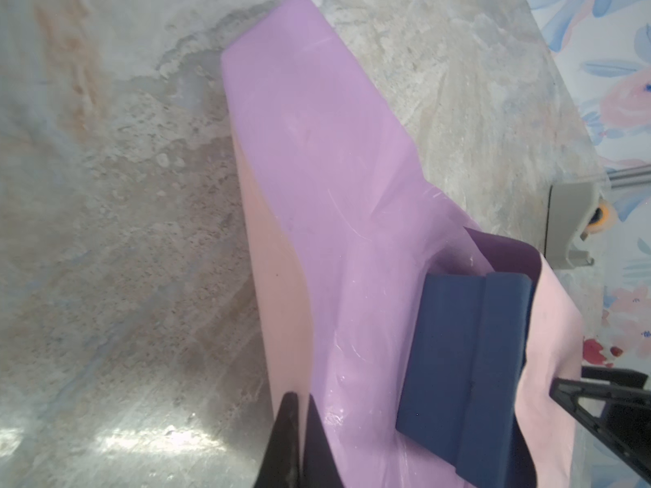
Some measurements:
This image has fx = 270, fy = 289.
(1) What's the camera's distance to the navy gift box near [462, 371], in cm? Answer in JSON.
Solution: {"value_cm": 19.6}
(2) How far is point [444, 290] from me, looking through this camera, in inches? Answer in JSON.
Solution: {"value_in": 8.7}
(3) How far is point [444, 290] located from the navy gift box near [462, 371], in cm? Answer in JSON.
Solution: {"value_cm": 5.4}
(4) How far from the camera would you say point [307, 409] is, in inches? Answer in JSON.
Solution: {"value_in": 3.2}
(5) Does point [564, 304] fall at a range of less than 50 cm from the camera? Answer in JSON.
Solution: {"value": true}
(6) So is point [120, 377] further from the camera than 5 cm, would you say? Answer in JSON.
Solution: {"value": true}
